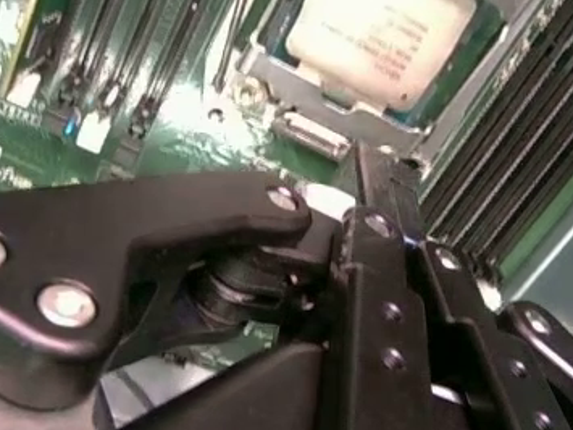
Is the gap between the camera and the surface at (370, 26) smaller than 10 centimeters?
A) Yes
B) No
B
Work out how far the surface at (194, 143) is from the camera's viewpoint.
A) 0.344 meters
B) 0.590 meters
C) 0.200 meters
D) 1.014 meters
C
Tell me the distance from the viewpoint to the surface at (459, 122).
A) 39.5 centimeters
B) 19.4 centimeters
B
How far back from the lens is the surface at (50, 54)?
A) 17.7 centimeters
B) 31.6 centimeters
A
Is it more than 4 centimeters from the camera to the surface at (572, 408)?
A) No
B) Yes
B
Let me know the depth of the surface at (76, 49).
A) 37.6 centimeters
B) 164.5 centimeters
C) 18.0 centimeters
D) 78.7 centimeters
C
